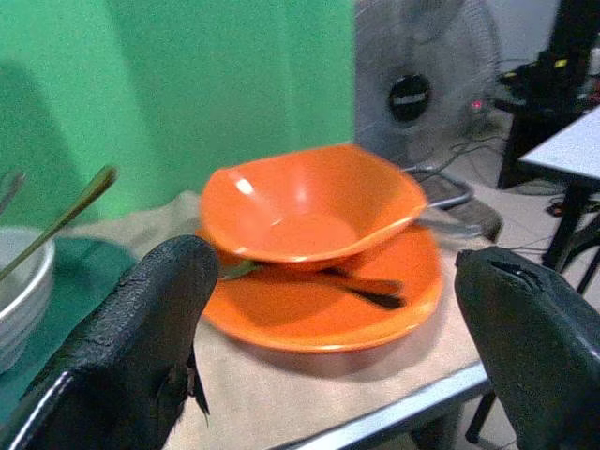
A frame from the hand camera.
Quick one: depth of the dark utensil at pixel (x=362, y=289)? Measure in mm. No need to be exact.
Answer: The depth is 283 millimetres.
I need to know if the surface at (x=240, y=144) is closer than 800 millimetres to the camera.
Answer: Yes.
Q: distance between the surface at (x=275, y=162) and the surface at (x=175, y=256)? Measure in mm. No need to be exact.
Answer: Just about 308 millimetres.
